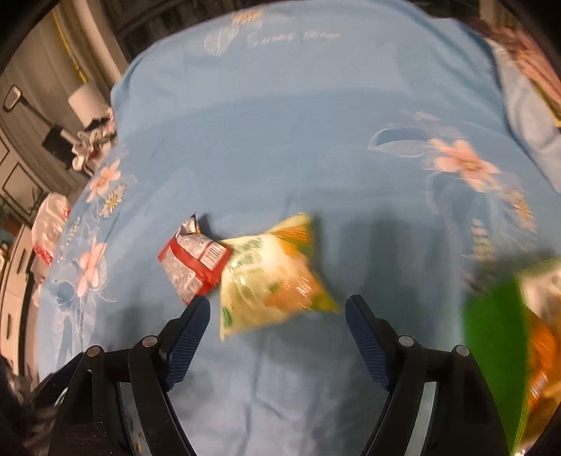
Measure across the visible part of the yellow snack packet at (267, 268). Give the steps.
Actual size ≈ 6.4 cm
Opposite edges: (259, 234), (280, 322)
Apparent size = √((280 − 259)² + (322 − 234)²) = 90 px
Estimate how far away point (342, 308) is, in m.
0.14
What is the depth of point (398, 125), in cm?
23.2
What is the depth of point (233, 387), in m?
0.13
